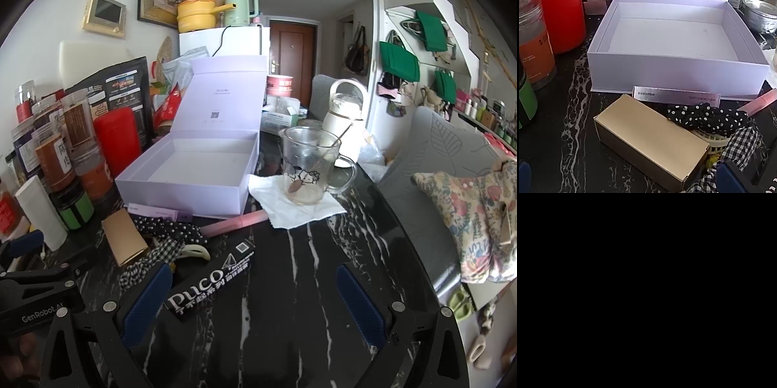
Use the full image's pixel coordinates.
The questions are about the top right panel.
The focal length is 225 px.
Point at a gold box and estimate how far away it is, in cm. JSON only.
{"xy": [651, 141], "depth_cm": 18.6}
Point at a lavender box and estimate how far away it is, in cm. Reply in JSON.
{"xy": [677, 35], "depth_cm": 38.2}
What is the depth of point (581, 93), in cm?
29.0
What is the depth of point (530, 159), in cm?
21.8
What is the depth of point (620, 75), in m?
0.267
